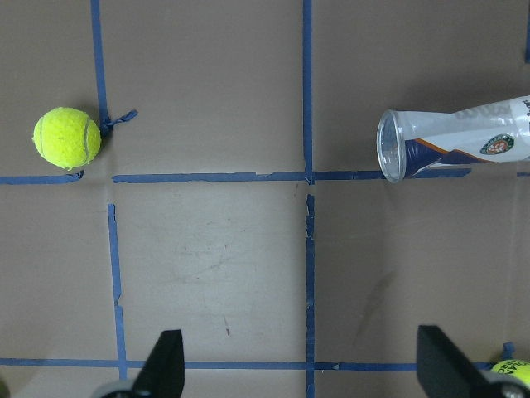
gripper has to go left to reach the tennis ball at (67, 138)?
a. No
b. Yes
b

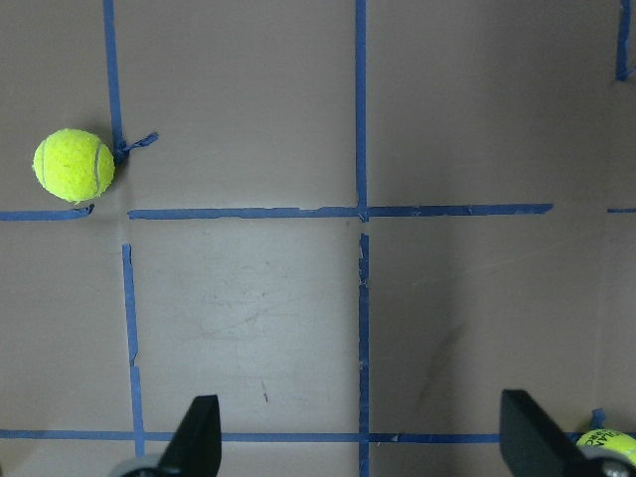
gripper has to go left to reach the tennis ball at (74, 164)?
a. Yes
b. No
a

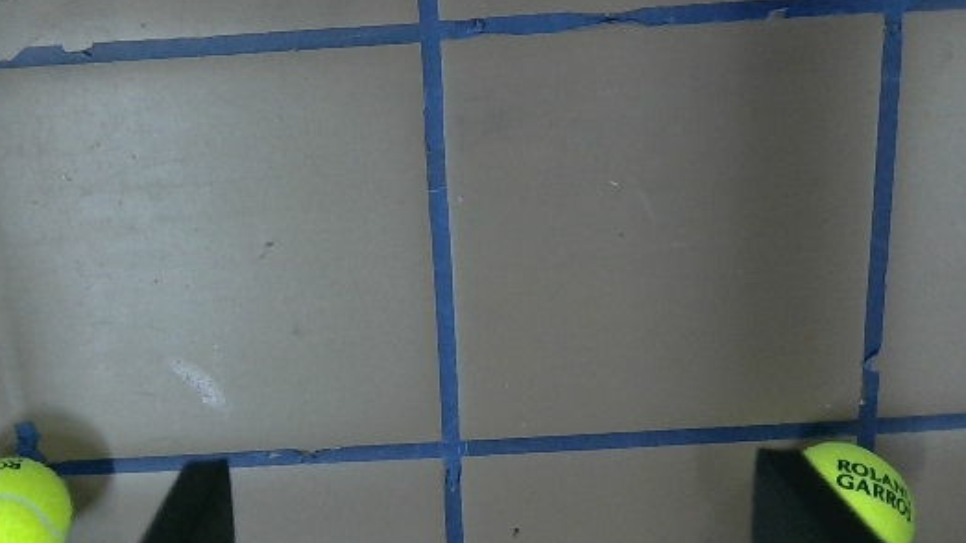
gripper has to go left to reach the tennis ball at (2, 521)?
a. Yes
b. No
a

